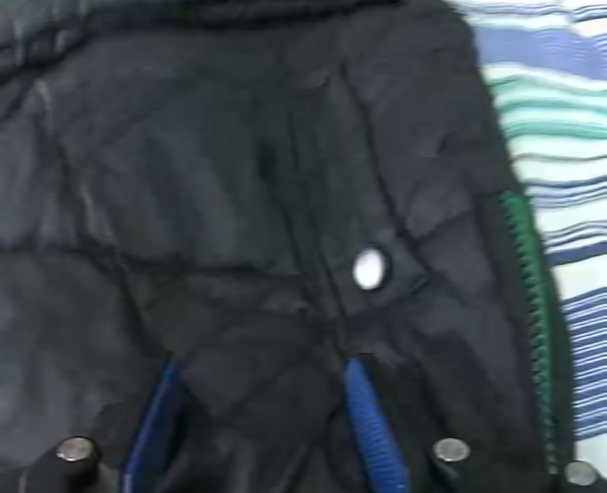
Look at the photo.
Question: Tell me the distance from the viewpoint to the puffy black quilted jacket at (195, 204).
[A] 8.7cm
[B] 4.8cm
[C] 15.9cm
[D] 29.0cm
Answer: C

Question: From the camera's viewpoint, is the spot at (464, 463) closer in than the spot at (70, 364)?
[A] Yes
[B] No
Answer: A

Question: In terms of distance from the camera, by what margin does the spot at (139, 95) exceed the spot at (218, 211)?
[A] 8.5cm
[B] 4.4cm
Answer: B

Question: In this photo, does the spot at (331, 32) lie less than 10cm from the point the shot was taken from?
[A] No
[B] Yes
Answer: A

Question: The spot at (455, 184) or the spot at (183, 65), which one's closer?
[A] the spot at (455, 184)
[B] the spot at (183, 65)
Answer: A

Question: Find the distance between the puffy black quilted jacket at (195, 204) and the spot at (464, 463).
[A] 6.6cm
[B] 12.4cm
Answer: B

